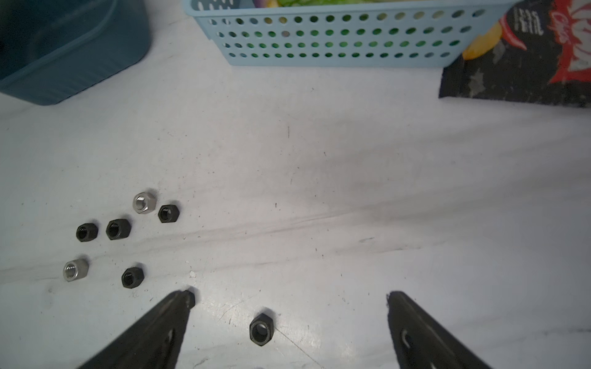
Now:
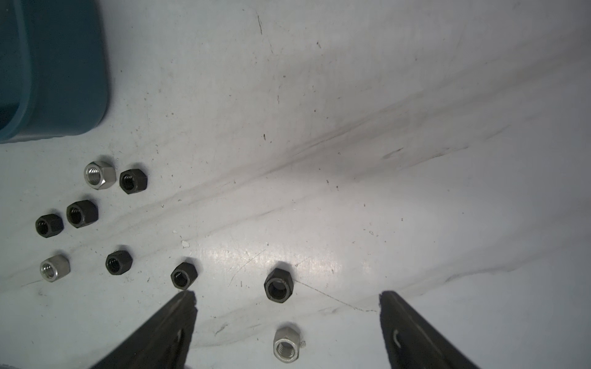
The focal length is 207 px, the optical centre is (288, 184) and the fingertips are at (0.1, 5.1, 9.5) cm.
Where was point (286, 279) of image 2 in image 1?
[269, 325]
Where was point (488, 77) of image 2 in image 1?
[434, 203]
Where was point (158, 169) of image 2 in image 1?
[190, 209]
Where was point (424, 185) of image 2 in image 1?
[387, 270]
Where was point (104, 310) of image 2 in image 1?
[101, 319]
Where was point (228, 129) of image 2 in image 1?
[250, 193]
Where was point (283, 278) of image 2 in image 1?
[267, 323]
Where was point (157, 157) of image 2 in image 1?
[192, 200]
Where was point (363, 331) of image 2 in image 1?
out of view
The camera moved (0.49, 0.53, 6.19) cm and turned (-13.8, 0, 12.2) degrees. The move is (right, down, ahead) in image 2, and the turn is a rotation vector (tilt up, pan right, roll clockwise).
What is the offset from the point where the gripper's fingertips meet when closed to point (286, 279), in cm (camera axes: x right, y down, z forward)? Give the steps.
In image 1: (269, 325)
Lens distortion: small, but non-square pixels can throw off triangulation
Estimated depth ≈ 18.1 cm
Right of the camera ≈ -0.1 cm
Down from the camera ≈ 7.8 cm
Offset = (right, down, depth) − fingertips = (-0.1, 7.8, 18.1) − (0.1, 5.1, 9.5) = (-0.2, 2.7, 8.6) cm
If I closed now, would that point be between the fingertips? no
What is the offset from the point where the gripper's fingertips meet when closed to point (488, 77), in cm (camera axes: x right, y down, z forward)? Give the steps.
In image 1: (434, 203)
Lens distortion: small
With the camera's turn undone = (434, 203) rotated by (13.8, 0, -12.2) degrees = (433, 121)
Parallax in x = 433 − 488 = -55 px
Pixels from centre = 433 − 288 = 145 px
Depth = (focal length × move right − pixels from centre × move ahead) / parallax = (207 × 0.49 − 145 × 6.19) / (-55) = (101.43 − 897.55) / (-55) = -796.12 / (-55) = 14.5 cm
Right of the camera ≈ 14.1 cm
Down from the camera ≈ -7.1 cm
Offset = (right, down, depth) − fingertips = (14.1, -7.1, 14.5) − (0.1, 5.1, 9.5) = (14.0, -12.2, 5.0) cm
If I closed now, would that point be between the fingertips? no
